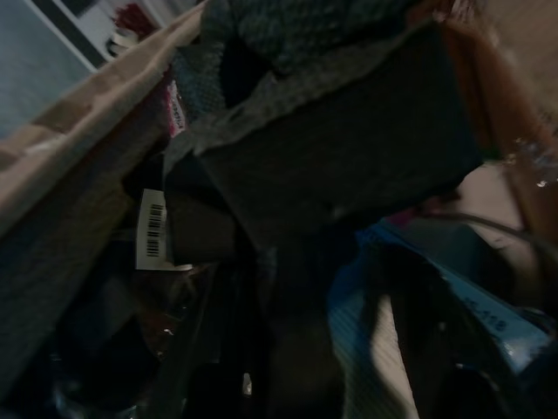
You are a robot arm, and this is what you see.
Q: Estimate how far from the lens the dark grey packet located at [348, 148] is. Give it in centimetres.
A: 6.3 cm
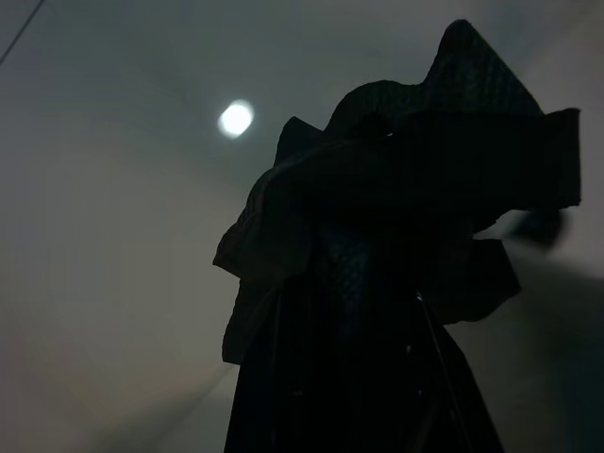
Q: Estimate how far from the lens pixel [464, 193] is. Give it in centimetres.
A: 7.6 cm
